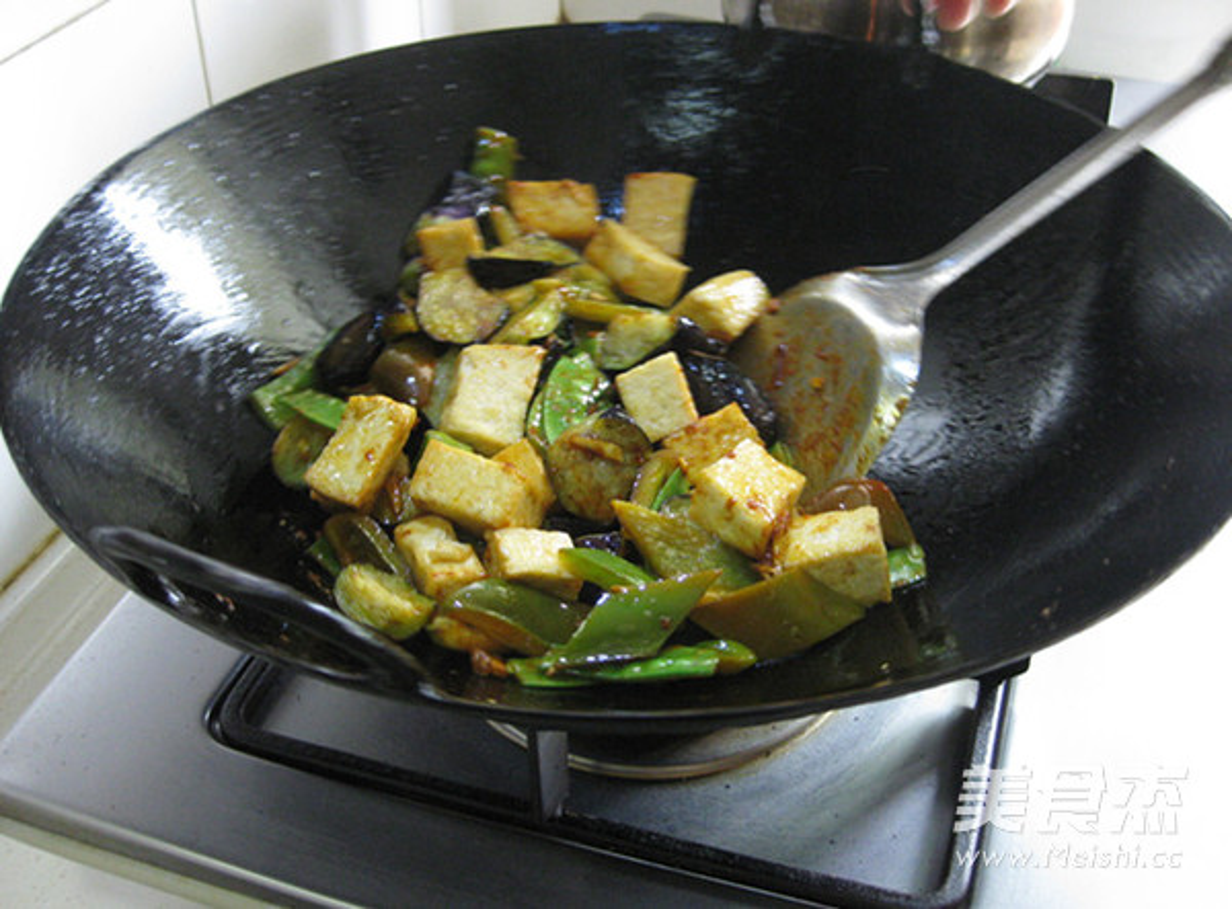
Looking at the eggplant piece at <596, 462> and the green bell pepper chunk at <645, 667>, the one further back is the eggplant piece.
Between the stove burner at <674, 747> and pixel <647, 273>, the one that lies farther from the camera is pixel <647, 273>.
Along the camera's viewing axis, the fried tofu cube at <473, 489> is 21.9 inches out.
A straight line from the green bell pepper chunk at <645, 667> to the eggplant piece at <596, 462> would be 4.0 inches long.
